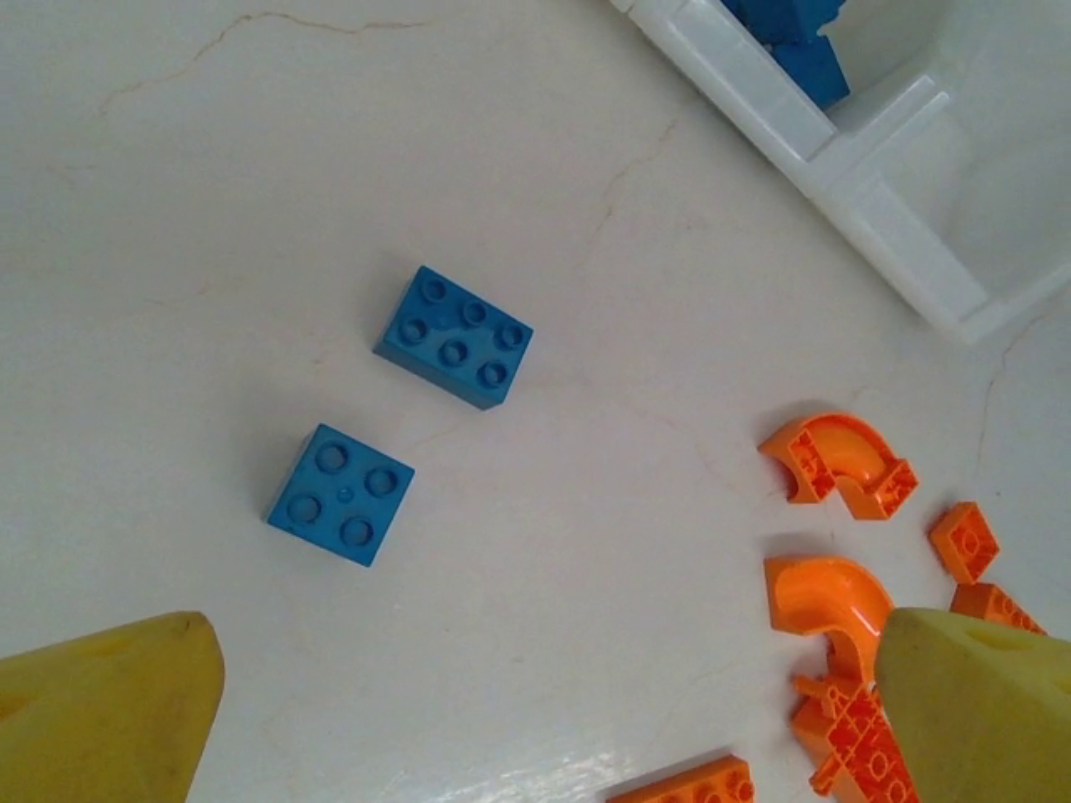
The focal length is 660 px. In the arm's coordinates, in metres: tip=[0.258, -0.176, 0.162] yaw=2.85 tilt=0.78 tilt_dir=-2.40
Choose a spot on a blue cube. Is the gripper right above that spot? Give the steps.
Blue cube: pixel (340, 497)
Spot straight below the gripper: (350, 583)
Offset right in the image ≈ -0.012 m
Offset up in the image ≈ 0.027 m
Image right, in the arm's axes = (cos(yaw), sin(yaw)) = (cos(2.85), sin(2.85)) = (-0.958, 0.287)
Image up, in the arm's axes = (-sin(yaw), cos(yaw)) = (-0.287, -0.958)
Move = offset right × image right + offset up × image up = -0.012 × (-0.958, 0.287) + 0.027 × (-0.287, -0.958) = (0.004, -0.029) m
Target = tip + move = (0.258, -0.176) + (0.004, -0.029) = (0.262, -0.205) m
Distance to move = √(0.004² + (-0.029)²) = 0.029 m
Lined up (within 0.02 m)? 0.029 ≥ 0.02, so no
